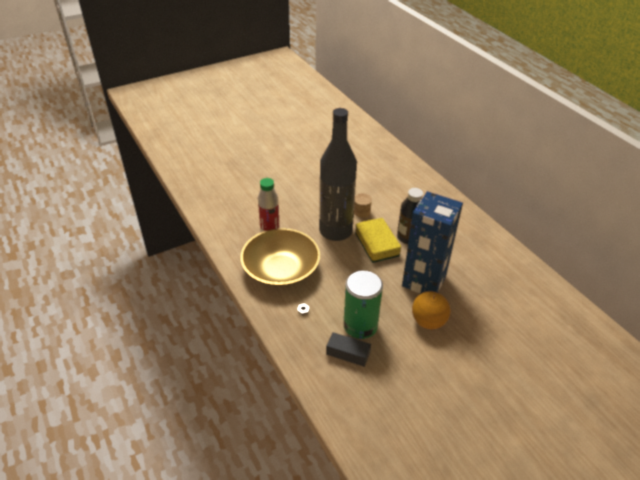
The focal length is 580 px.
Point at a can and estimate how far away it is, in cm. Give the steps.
Pixel: (362, 304)
Opposite edges: (344, 303), (380, 306)
Apparent size = √((380 - 344)² + (306 - 303)²) = 36 px
Physical size ≈ 6.4 cm
Depth = focal length × physical size / apparent size = 580 × 6.4 / 36 = 103.1 cm
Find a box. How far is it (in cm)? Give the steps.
Pixel: (348, 349)
Opposite edges: (328, 343), (368, 355)
Apparent size = √((368 - 328)² + (355 - 343)²) = 42 px
Physical size ≈ 7.5 cm
Depth = focal length × physical size / apparent size = 580 × 7.5 / 42 = 103.6 cm
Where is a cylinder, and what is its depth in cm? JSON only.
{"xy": [362, 205], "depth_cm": 131.8}
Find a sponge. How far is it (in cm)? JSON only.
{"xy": [377, 240], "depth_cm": 124.3}
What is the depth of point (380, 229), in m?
1.269
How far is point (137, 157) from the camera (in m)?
1.954
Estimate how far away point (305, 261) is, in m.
1.224
